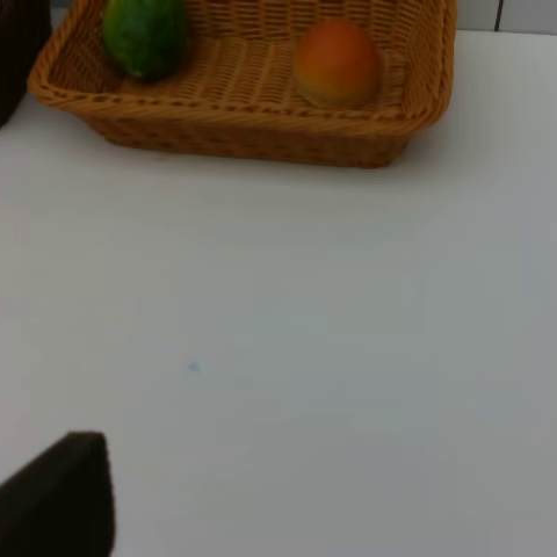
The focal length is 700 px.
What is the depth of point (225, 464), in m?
0.386
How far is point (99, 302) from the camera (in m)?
0.455
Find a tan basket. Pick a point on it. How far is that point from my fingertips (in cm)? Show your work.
Where the fingertips would meet: pixel (354, 462), depth ≈ 12.0 cm
Tan basket: pixel (243, 51), depth ≈ 61.1 cm
Forward = object depth − fingertip depth = 61.1 − 12.0 = 49.1 cm
Right of the fingertips ≈ -7.8 cm
Down from the fingertips ≈ -23.2 cm
Straight-line distance = √(forward² + right² + down²) = √(49.1² + (-7.8)² + (-23.2)²) = 54.9 cm
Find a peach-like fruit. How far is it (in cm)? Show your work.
Location: (335, 63)
Edges: (294, 63), (381, 63)
Span in the image = 381 − 294 = 87 px
Real span ≈ 6.8 cm
Depth = focal length × real span / span in the image = 700 × 6.8 / 87 = 54.7 cm
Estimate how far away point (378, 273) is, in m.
0.463
